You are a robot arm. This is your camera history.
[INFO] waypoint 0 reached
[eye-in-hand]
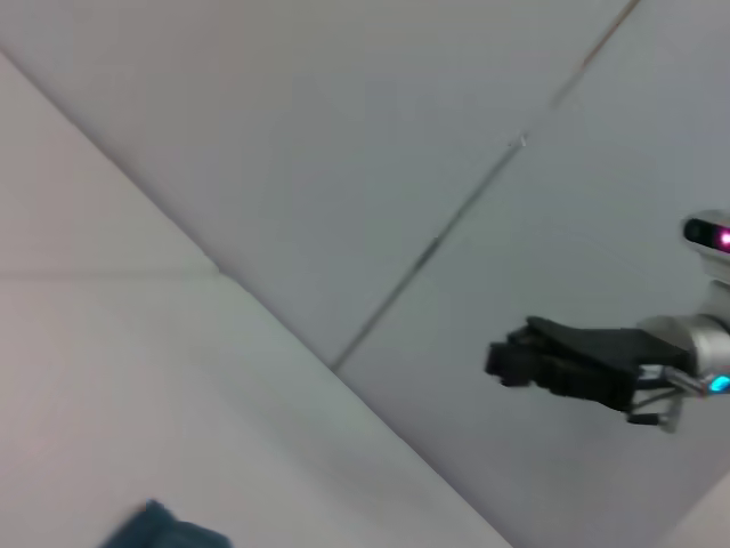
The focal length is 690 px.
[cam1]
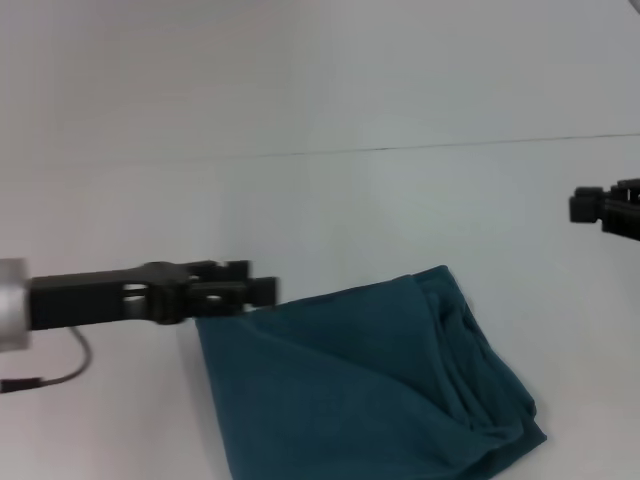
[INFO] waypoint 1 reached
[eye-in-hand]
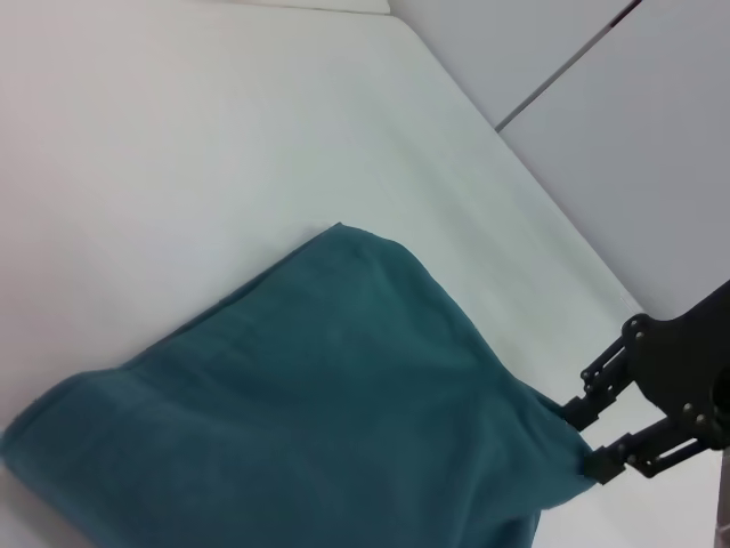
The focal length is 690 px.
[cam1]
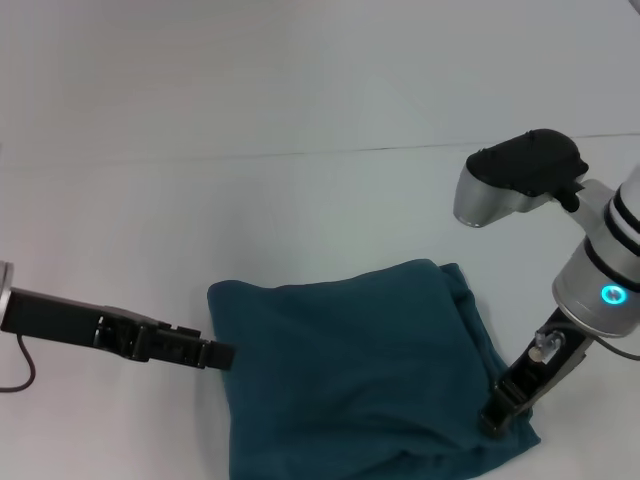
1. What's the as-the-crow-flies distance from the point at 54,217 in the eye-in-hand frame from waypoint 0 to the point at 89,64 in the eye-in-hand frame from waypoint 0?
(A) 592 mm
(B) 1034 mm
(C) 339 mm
C
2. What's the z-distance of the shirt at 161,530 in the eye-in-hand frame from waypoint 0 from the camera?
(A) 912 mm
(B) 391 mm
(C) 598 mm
B
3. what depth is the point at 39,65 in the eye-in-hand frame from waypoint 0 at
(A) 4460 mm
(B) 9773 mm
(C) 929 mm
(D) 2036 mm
C
